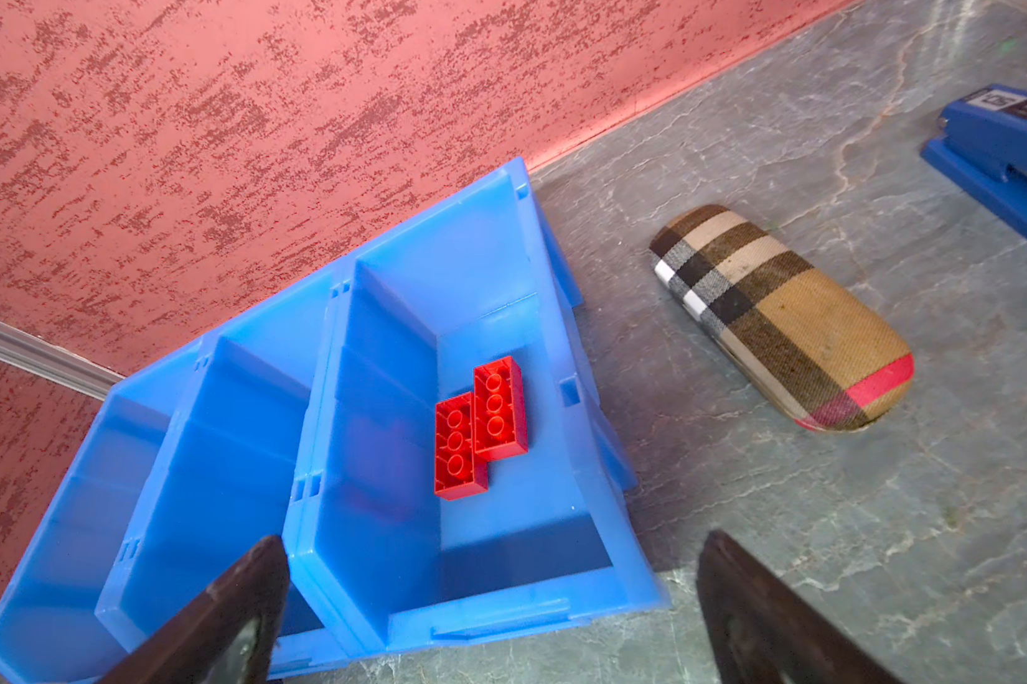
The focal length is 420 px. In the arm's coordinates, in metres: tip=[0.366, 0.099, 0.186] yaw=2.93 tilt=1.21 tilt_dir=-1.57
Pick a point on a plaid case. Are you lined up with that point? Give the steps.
Plaid case: at (782, 318)
Going straight down, the gripper lands at: (656, 629)
Offset right in the picture: about 0.106 m
Offset up in the picture: about 0.121 m
Picture right, in the arm's axes = (cos(yaw), sin(yaw)) = (cos(2.93), sin(2.93)) = (-0.978, 0.210)
Picture up, in the arm's axes = (-sin(yaw), cos(yaw)) = (-0.210, -0.978)
Move = offset right * picture right + offset up * picture up = 0.106 * (-0.978, 0.210) + 0.121 * (-0.210, -0.978) = (-0.129, -0.096) m
Goal = tip + move = (0.366, 0.099) + (-0.129, -0.096) = (0.237, 0.003) m
Length of the move = sqrt((-0.129)^2 + (-0.096)^2) = 0.161 m
Lined up (within 0.02 m)? 0.161 >= 0.02, so no
